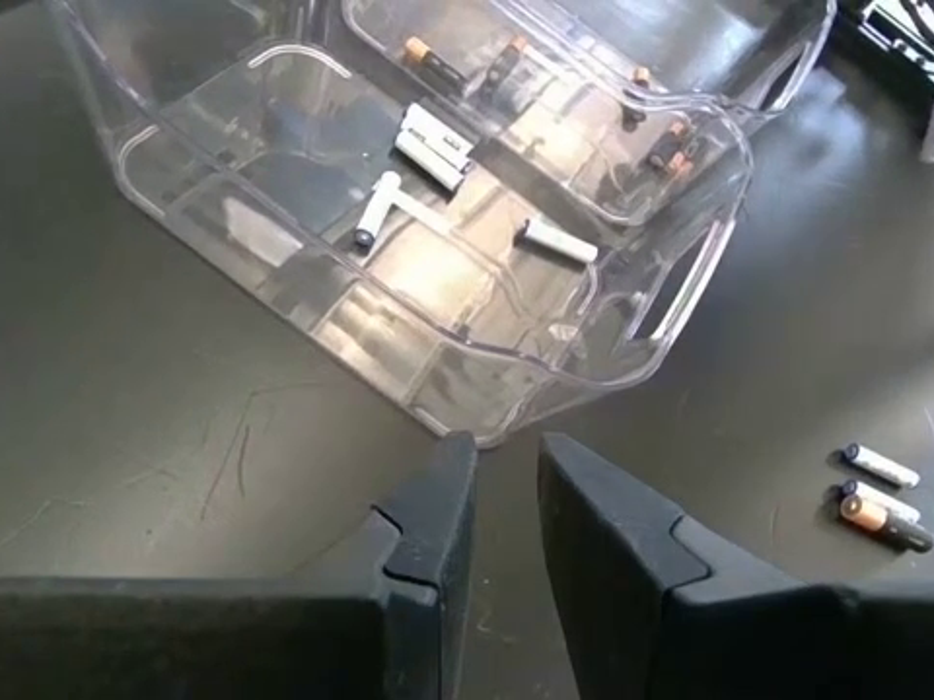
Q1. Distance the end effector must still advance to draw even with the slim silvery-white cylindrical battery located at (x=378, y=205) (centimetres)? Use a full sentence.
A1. The forward offset of the slim silvery-white cylindrical battery located at (x=378, y=205) from the gripper's fingertips along the tool axis is 22.8 cm.

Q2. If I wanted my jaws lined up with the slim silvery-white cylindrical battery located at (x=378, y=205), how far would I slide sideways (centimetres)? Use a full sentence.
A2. Seen from the wrist camera, the slim silvery-white cylindrical battery located at (x=378, y=205) is offset from the fingertips by 4.6 cm to the left.

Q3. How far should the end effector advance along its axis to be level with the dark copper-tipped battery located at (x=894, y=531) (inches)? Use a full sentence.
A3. The gripper's remaining advance to be level with the dark copper-tipped battery located at (x=894, y=531) is 6.9 in.

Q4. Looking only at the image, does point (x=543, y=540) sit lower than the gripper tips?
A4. Yes.

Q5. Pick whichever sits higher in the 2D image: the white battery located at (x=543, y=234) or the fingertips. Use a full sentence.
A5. The white battery located at (x=543, y=234) is higher in the 2D image.

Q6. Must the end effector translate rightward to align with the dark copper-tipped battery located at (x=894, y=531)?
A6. Yes

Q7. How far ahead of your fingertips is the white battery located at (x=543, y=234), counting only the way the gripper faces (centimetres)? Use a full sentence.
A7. Along the tool axis, the white battery located at (x=543, y=234) sits beyond the tool tip by 24.2 cm.

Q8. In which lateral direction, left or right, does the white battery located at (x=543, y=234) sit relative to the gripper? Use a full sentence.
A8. To center on the white battery located at (x=543, y=234), the arm must translate right.

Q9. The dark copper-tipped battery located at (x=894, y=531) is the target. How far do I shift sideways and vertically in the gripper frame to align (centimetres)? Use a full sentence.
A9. In the tool frame, pointing the fingers straight at the dark copper-tipped battery located at (x=894, y=531) calls for a shift of 21.9 cm to the right and 13.9 cm down.

